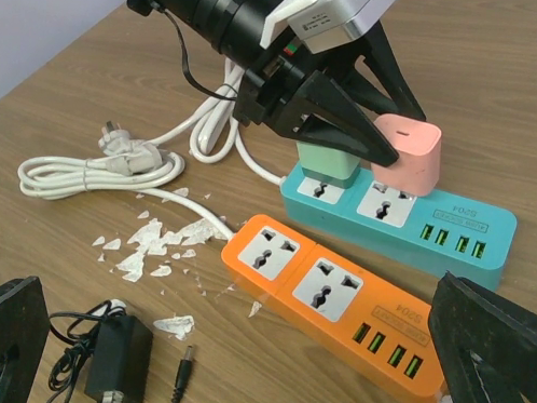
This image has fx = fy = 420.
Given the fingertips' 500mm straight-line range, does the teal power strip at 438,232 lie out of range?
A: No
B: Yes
A
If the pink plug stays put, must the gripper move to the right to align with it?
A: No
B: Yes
B
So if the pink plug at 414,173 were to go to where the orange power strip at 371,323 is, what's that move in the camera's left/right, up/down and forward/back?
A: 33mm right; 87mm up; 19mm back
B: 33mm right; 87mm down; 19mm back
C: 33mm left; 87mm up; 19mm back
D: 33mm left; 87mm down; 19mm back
D
